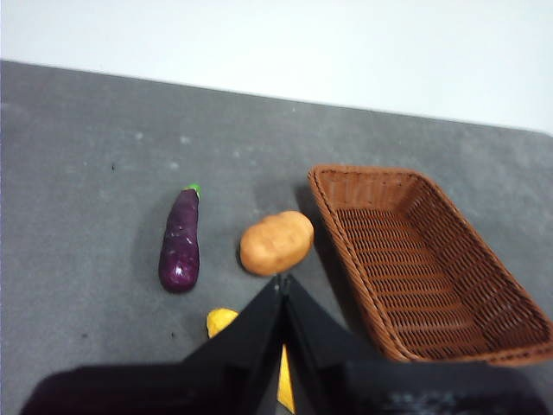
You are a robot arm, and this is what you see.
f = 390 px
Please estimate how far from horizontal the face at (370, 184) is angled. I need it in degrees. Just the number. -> 79
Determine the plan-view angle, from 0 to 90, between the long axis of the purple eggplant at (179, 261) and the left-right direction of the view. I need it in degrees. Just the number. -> 83
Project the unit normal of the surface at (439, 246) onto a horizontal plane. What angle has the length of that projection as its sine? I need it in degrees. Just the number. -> 73
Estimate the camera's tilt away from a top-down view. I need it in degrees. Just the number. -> 51
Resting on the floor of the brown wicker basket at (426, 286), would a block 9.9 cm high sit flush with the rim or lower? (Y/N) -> N
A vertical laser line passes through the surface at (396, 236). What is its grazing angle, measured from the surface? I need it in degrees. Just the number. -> 88
